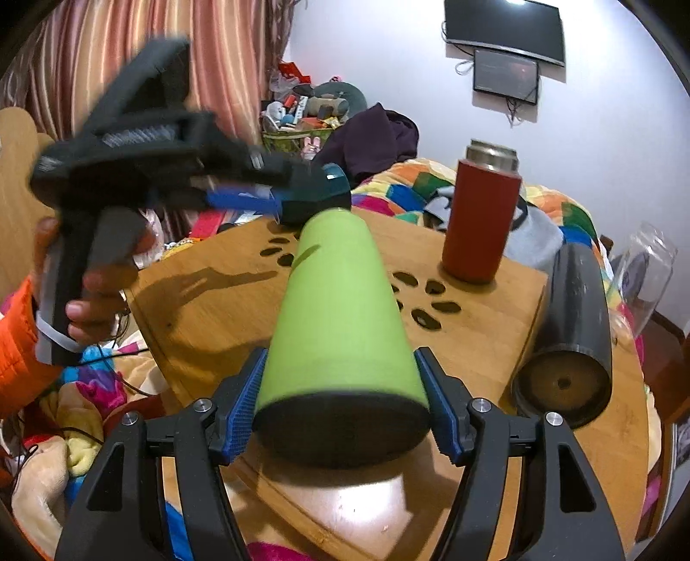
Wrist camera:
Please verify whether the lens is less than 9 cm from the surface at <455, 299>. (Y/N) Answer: N
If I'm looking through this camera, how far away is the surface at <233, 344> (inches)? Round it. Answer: Roughly 7 in
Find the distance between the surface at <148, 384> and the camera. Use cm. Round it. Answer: Roughly 29 cm
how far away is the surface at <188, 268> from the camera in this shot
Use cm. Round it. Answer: Roughly 25 cm
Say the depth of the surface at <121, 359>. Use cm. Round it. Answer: Roughly 31 cm
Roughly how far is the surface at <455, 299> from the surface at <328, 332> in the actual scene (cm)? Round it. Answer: Roughly 16 cm
